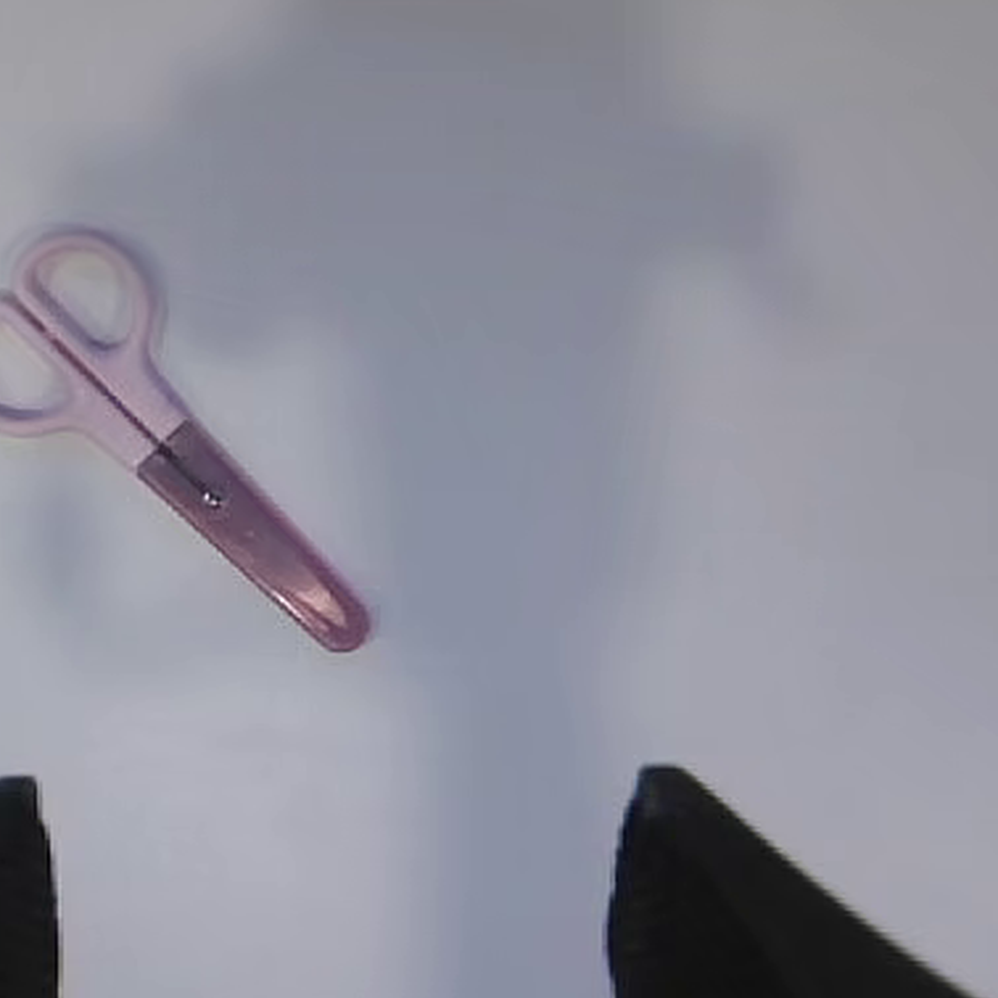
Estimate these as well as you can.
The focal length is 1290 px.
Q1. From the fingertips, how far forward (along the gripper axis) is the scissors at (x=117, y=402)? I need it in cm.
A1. 19.7 centimeters

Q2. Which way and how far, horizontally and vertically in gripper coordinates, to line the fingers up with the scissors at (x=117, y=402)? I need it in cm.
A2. 4.7 centimeters left, then 2.6 centimeters down

